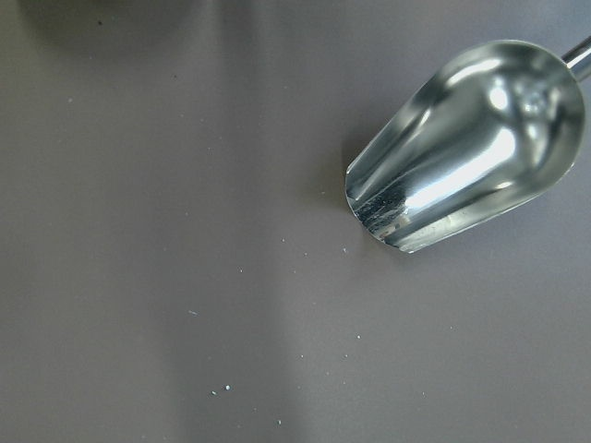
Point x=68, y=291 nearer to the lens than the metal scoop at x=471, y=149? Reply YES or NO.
NO

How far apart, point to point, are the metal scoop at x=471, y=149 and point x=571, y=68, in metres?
That's roughly 0.070 metres.

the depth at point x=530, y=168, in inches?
About 10.4 inches.

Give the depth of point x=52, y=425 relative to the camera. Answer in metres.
I'd estimate 0.321 metres.

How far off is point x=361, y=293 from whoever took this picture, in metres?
Close to 0.302 metres.

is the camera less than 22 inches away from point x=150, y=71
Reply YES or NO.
YES

